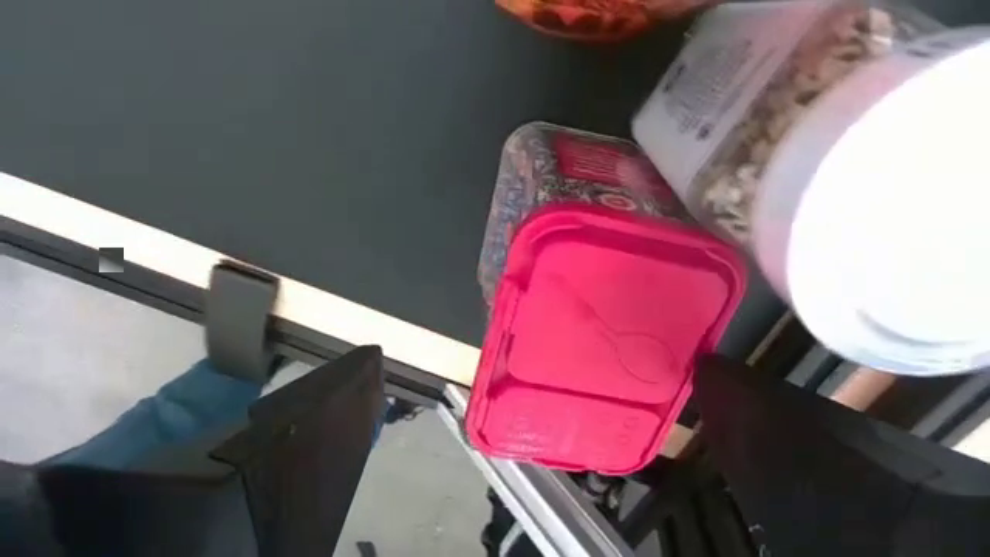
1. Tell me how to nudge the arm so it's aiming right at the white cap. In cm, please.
It needs 3.5 cm right and 4.3 cm up.
